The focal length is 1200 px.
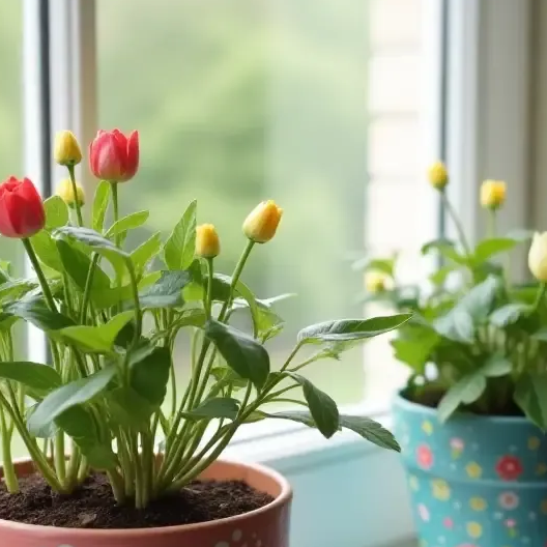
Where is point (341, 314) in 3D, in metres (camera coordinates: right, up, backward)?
(0.07, -0.04, -1.18)

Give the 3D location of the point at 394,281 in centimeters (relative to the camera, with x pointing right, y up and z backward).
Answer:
(10, -1, -100)

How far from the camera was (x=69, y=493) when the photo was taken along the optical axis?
0.68 metres

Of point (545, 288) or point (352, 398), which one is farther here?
point (352, 398)

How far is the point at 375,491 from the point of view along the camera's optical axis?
1.08 m

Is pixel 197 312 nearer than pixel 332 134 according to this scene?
Yes

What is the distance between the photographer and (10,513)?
650 millimetres

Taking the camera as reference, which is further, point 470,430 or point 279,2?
point 279,2

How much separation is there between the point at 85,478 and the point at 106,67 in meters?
0.36

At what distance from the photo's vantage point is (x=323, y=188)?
117cm

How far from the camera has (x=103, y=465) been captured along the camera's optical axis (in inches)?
24.6

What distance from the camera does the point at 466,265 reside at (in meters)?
0.93

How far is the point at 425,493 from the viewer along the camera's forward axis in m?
0.92

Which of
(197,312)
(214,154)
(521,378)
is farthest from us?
(214,154)

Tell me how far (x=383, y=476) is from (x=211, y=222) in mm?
282

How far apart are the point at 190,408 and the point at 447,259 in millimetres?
547

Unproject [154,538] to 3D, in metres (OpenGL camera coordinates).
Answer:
(-0.06, -0.13, -0.60)

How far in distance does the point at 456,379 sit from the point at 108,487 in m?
0.34

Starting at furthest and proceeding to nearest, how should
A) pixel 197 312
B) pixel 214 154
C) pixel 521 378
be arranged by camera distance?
pixel 214 154 > pixel 521 378 > pixel 197 312

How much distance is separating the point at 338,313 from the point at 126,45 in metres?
0.36

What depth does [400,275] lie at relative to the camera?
3.99 feet

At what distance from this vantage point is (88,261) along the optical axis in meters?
0.63

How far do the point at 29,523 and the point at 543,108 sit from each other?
75 centimetres
